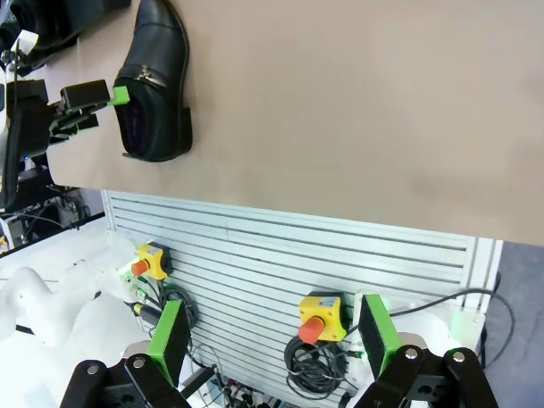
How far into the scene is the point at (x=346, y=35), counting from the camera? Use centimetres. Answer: 32 cm.
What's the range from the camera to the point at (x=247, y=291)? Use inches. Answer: 28 in.
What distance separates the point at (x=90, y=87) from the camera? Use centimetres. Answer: 31 cm.
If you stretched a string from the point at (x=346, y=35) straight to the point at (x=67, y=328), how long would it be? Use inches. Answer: 33 in.
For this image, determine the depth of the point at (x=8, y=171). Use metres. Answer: 0.26 m.
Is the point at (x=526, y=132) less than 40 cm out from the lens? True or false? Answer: True.
